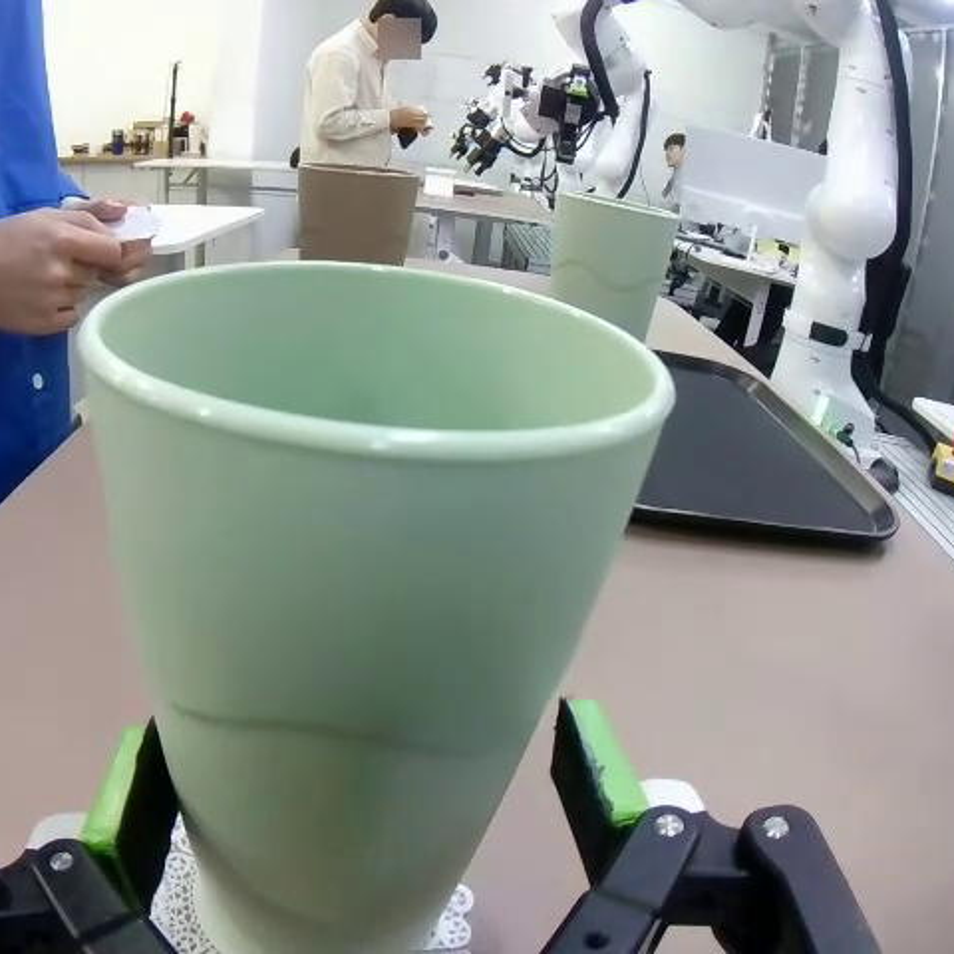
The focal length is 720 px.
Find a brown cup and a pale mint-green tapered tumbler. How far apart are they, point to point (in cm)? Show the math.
Brown cup: pixel (358, 213), depth ≈ 45.5 cm
Pale mint-green tapered tumbler: pixel (376, 555), depth ≈ 7.3 cm
Difference across the image ≈ 18.8 cm
Depth difference = 45.5 − 7.3 = 38.2 cm
Total distance = √(difference across the image² + depth difference²) = √(18.8² + 38.2²) = 42.6 cm
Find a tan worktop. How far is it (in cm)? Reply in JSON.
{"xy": [855, 676], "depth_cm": 27.9}
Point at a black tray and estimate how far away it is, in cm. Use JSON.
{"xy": [742, 468], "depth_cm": 46.8}
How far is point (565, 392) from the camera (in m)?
0.129
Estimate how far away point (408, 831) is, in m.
0.106
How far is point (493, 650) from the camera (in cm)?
8.7
